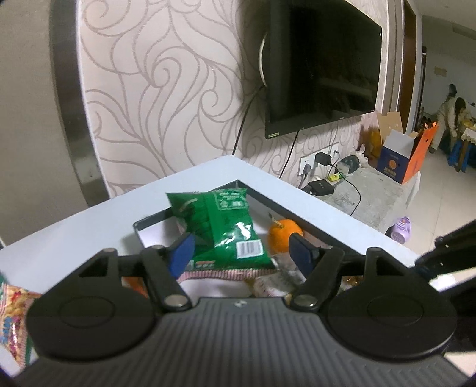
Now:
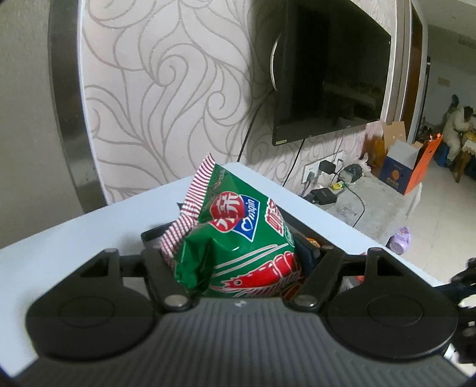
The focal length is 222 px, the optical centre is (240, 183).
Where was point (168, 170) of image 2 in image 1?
[166, 165]
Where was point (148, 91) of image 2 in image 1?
[145, 93]
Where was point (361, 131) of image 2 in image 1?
[356, 122]
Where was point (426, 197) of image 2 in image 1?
[426, 186]
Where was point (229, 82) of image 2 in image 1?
[221, 80]
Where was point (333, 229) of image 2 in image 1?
[319, 212]
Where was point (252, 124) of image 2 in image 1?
[245, 119]
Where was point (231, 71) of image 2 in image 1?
[222, 70]
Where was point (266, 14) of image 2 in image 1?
[253, 14]
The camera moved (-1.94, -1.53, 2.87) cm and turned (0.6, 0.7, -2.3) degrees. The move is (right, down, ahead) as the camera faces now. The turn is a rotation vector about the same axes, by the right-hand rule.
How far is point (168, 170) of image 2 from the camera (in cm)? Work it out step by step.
In image 1: (166, 165)
Lens distortion: small
Corrected for the turn = (166, 165) rotated by (-0.6, -0.7, 2.3) degrees = (164, 164)
Parallax in y = 164 - 170 = -6 px, too small to triangulate
Depth ≈ 52.3 cm
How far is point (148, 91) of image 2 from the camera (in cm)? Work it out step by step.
In image 1: (145, 93)
Lens distortion: too large to triangulate
Depth ≈ 40.8 cm
